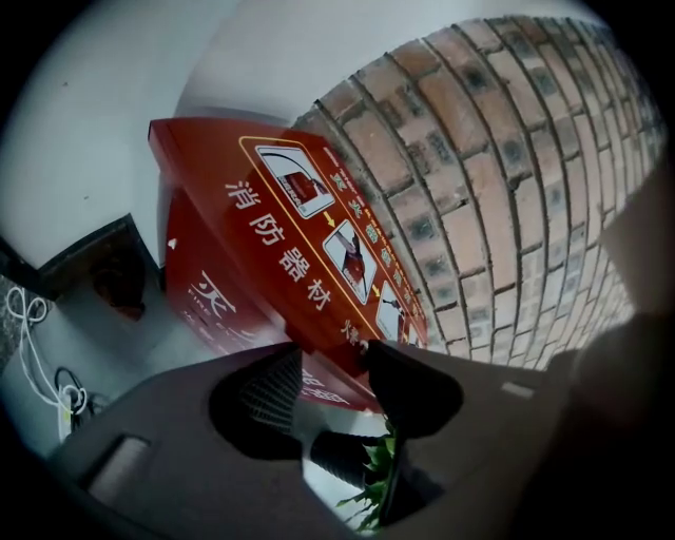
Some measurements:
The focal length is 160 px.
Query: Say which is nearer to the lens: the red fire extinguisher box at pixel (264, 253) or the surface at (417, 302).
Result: red fire extinguisher box at pixel (264, 253)
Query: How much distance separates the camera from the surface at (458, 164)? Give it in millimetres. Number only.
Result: 161
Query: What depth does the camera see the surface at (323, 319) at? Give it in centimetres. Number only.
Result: 9.2
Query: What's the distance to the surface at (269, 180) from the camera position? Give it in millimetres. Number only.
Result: 88
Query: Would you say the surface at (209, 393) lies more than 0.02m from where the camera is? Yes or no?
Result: yes
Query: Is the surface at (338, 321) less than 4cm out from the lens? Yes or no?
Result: no
